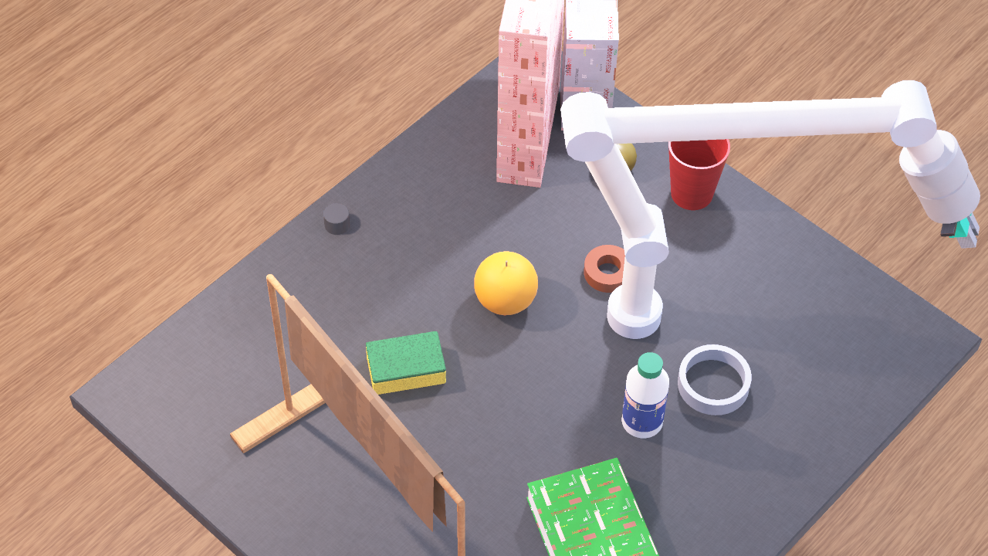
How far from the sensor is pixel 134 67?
3587 mm

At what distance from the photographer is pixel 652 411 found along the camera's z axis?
230.5 centimetres

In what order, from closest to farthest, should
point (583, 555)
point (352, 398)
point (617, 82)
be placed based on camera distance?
1. point (352, 398)
2. point (583, 555)
3. point (617, 82)

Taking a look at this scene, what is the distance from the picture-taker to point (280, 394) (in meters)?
2.389

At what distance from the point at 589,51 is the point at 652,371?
1.620 feet

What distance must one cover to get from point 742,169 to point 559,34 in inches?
38.45

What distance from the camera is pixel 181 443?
2.346 metres

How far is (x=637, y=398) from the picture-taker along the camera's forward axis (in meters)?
2.288

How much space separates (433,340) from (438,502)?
1.244ft

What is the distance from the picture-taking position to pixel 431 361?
2380 mm

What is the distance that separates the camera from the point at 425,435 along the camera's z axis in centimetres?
235.5

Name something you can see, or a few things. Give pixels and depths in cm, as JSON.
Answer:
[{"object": "cylinder", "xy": [336, 218], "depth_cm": 252.0}]

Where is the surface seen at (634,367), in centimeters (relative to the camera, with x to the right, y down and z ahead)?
(17.2, 11.0, 229.1)

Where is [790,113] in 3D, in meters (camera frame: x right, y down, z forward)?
(0.343, -0.191, 2.168)

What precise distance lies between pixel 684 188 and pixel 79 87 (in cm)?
148.5

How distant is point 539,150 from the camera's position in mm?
2522

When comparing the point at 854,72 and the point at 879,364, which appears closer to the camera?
the point at 879,364

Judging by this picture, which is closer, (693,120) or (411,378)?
(693,120)
